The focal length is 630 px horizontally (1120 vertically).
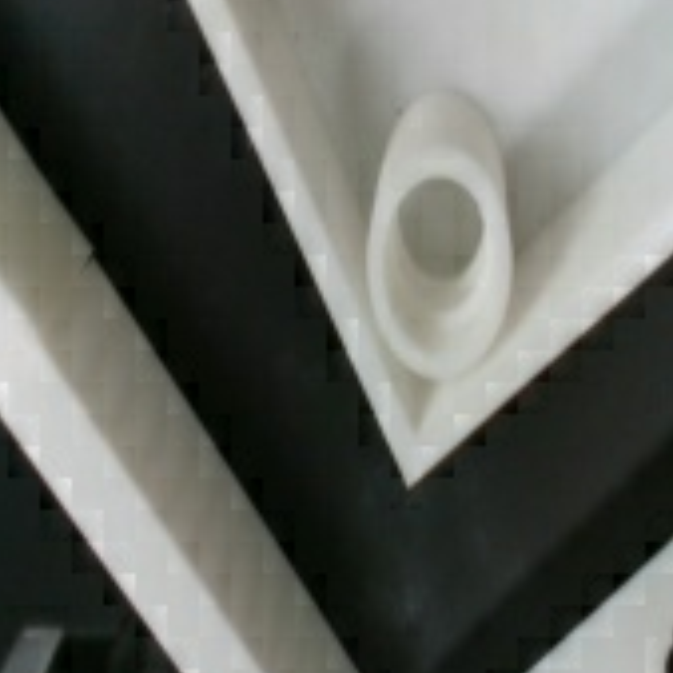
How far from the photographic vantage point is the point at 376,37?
0.515ft

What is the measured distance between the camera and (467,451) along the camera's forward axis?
0.185 metres

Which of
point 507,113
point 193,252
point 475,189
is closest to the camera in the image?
point 475,189

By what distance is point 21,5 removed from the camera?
0.549ft

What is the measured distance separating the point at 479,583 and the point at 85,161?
13.6cm

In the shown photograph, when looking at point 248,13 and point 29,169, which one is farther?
point 29,169

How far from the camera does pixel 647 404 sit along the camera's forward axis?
0.564 feet

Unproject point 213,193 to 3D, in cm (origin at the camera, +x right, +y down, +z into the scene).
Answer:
(-3.4, -2.2, 17.5)

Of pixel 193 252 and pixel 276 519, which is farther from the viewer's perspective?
pixel 276 519

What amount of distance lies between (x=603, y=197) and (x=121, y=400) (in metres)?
0.128

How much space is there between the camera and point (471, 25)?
0.153 m

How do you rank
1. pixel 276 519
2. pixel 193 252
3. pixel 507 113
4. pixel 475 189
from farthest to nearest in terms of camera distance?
pixel 276 519
pixel 193 252
pixel 507 113
pixel 475 189

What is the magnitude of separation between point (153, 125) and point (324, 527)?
8.5cm

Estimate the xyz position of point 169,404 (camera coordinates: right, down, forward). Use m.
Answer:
(-0.048, 0.011, 0.182)

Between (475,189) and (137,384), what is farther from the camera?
(137,384)

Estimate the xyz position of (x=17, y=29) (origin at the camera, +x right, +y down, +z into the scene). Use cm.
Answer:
(-8.3, -4.5, 16.9)

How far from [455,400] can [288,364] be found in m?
0.058

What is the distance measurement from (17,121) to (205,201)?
5.2cm

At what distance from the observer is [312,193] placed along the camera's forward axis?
142mm

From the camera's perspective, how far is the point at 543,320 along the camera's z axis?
0.139 meters

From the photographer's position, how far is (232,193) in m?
0.174

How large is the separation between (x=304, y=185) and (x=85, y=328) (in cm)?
7.1

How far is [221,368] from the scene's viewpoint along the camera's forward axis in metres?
0.190
